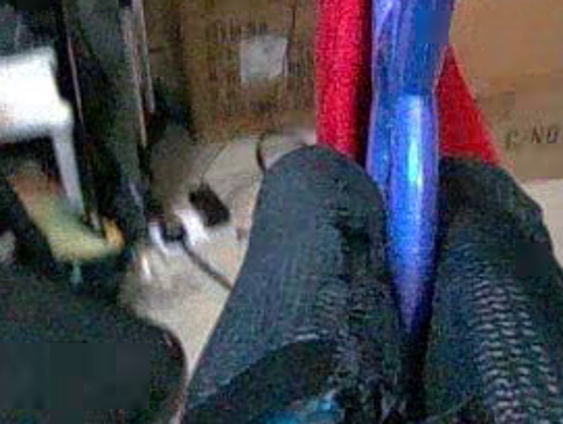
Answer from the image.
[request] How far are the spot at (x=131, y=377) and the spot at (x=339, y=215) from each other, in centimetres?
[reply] 76.0 cm
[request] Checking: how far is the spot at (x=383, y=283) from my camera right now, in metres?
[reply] 0.070 m
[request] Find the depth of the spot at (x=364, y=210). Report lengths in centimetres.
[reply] 7.6 cm
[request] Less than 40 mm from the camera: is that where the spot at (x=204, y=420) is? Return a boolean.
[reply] false
